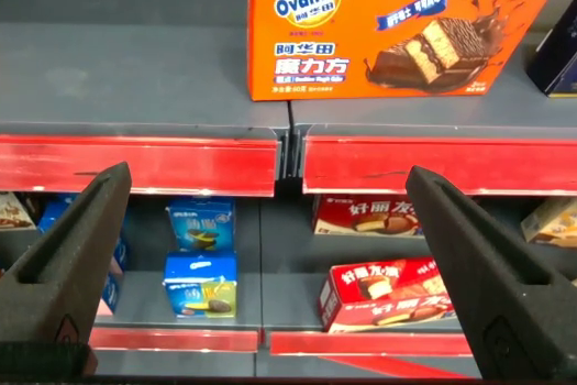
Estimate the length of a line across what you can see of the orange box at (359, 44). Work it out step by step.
Real size ~ 17.6 cm
Edge pixels: (248, 44), (517, 44)
Size in pixels = 517 - 248 = 269 px
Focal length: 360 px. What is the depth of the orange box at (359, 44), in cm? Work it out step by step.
Depth = focal length * real size / size in pixels = 360 * 17.6 / 269 = 23.6 cm
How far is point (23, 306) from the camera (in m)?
0.069
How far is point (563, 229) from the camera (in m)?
0.598
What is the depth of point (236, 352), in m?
0.570
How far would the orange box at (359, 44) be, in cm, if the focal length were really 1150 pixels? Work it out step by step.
Depth = focal length * real size / size in pixels = 1150 * 17.6 / 269 = 75.2 cm
